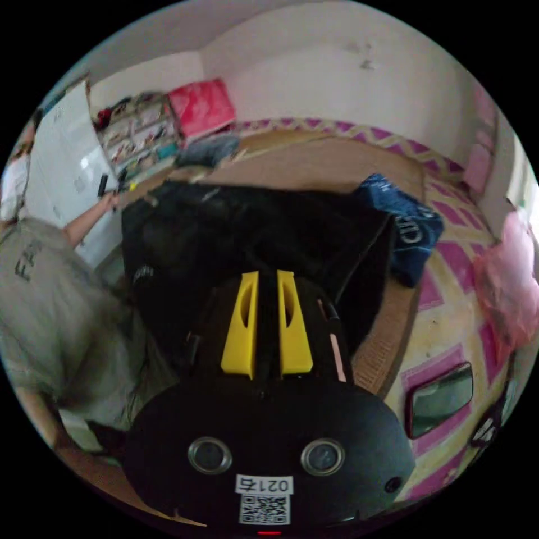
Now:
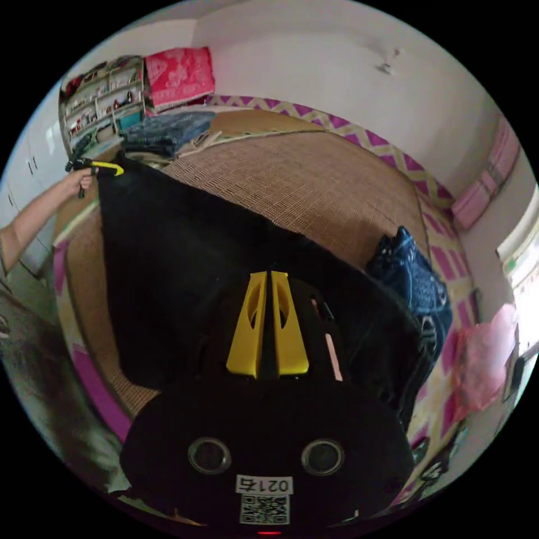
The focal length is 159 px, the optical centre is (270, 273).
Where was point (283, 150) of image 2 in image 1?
[294, 154]
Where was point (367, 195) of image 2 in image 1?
[362, 171]
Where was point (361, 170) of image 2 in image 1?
[362, 158]
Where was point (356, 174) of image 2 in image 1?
[356, 161]
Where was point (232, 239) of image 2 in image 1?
[256, 196]
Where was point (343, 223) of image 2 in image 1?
[334, 185]
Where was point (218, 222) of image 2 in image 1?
[248, 191]
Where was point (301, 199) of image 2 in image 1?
[303, 177]
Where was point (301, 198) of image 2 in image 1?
[303, 177]
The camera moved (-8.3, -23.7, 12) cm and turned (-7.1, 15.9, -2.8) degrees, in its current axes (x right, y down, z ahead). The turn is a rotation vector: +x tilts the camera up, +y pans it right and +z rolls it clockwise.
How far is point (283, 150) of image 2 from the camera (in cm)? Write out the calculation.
In image 1: (294, 154)
Lens distortion: too large to triangulate
Depth ≈ 56.9 cm
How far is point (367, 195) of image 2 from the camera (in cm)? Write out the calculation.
In image 1: (362, 171)
Lens distortion: too large to triangulate
Depth ≈ 50.9 cm
